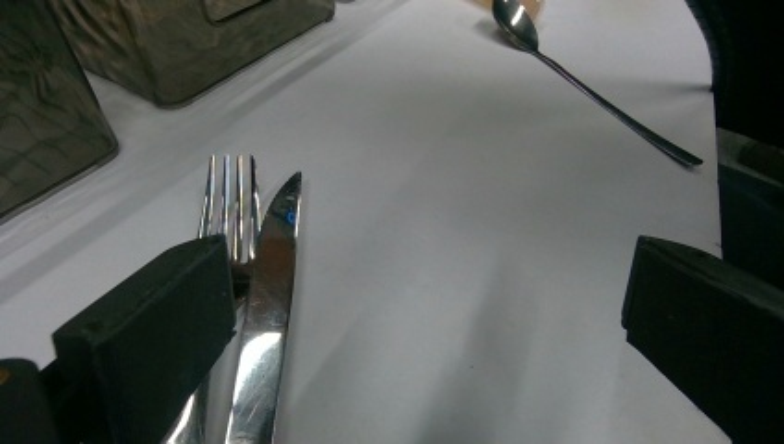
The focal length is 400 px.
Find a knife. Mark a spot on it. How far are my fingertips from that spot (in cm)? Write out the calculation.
Where the fingertips would meet: pixel (426, 248), depth ≈ 11.4 cm
Knife: pixel (272, 269), depth ≈ 14.4 cm
Ahead = object depth − fingertip depth = 14.4 − 11.4 = 3.0 cm
Right of the fingertips ≈ -5.2 cm
Down from the fingertips ≈ 0.9 cm
Distance = √(ahead² + right² + down²) = √(3.0² + (-5.2)² + 0.9²) = 6.1 cm
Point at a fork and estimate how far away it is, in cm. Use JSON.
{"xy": [230, 198], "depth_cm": 16.9}
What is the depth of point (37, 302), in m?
0.132
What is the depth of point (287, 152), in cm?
19.2
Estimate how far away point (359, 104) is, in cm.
22.3
